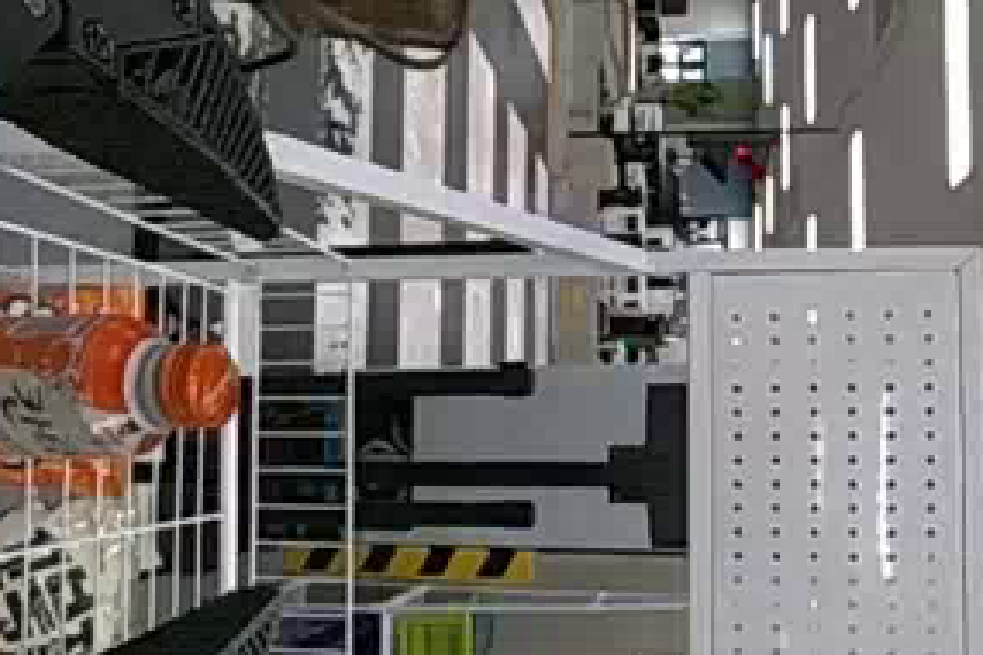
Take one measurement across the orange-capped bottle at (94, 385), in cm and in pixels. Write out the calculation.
True size ≈ 6.1 cm
Edge pixels: (94, 315), (94, 456)
Size in pixels = 456 - 315 = 141 px
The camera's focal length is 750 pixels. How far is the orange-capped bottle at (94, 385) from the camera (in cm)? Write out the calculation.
Distance = focal length × true size / size in pixels = 750 × 6.1 / 141 = 32.4 cm
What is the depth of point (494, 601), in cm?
220.0
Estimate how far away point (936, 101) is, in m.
4.564
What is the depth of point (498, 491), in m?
2.270
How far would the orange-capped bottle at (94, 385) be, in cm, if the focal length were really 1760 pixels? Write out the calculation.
Distance = focal length × true size / size in pixels = 1760 × 6.1 / 141 = 76.1 cm
